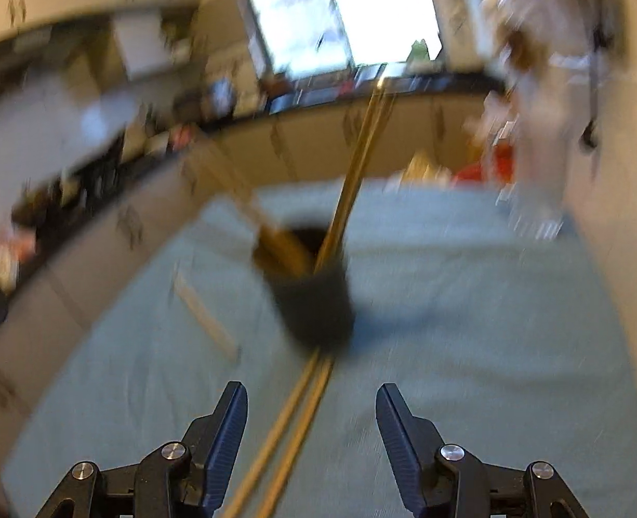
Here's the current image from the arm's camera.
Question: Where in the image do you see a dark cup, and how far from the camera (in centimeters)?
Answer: [316, 306], 27 centimetres

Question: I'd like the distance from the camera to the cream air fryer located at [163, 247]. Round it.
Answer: I can't find the cream air fryer in this picture.

